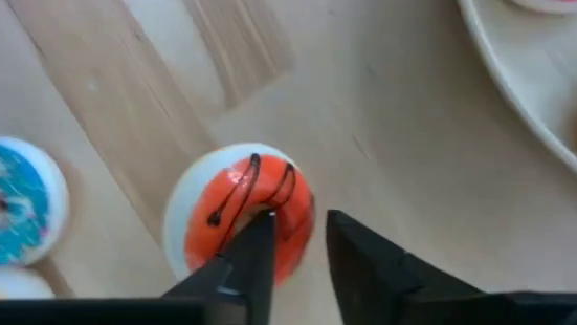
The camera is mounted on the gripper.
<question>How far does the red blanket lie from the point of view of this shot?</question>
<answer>not in frame</answer>
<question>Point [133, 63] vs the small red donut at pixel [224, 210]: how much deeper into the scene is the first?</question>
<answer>3.2 cm</answer>
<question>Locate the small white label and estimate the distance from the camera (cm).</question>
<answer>no small white label in this image</answer>
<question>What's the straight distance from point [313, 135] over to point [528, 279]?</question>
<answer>8.8 cm</answer>
